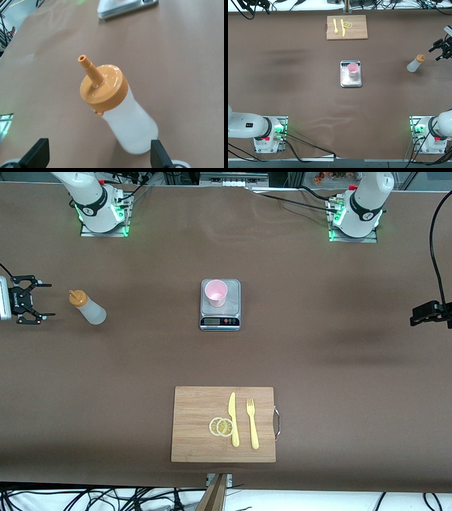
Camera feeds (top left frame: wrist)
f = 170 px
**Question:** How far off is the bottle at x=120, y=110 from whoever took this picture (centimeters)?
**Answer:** That's 19.6 cm.

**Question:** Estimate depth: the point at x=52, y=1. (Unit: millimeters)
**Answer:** It's about 905 mm away.

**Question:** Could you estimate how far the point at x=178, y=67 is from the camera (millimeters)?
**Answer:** About 355 mm.

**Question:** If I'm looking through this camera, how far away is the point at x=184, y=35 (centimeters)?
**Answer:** I'd say 40.1 cm.

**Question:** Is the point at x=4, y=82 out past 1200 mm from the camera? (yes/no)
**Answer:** No

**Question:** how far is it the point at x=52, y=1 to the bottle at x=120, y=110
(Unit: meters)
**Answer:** About 0.907 m apart.

